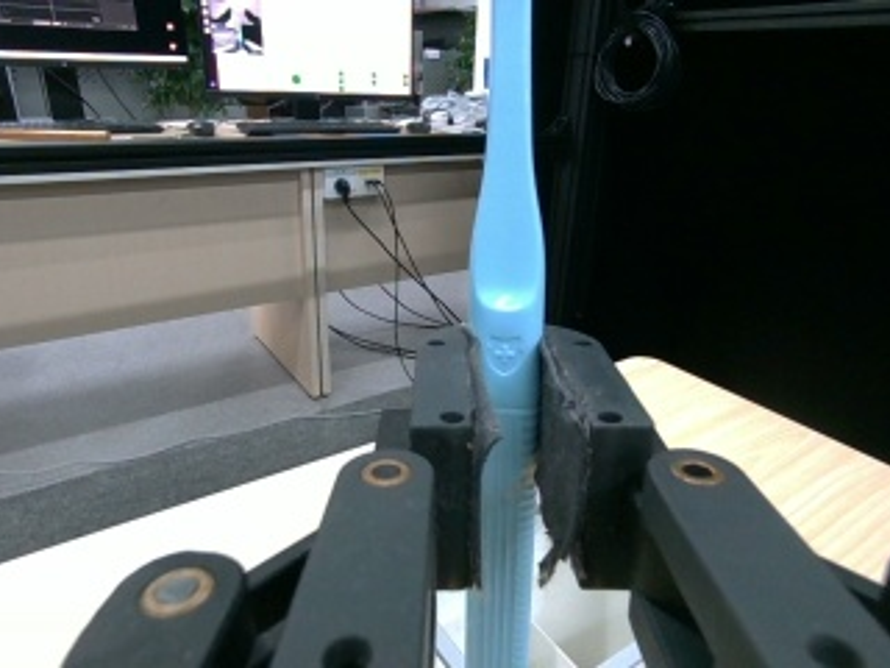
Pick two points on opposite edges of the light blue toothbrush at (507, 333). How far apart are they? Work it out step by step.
True span ≈ 1.1 cm
Edge pixels: (475, 333), (542, 334)
Span in the image = sqrt((542 - 475)^2 + (334 - 333)^2) = 67 px
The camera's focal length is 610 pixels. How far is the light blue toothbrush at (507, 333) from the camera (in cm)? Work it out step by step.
Depth = focal length * true span / span in the image = 610 * 1.1 / 67 = 10.0 cm
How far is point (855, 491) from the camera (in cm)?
45.1
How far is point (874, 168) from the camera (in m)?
0.931
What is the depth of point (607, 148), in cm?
134.9
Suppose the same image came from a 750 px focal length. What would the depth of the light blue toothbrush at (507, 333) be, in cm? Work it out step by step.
Depth = focal length * true span / span in the image = 750 * 1.1 / 67 = 12.3 cm
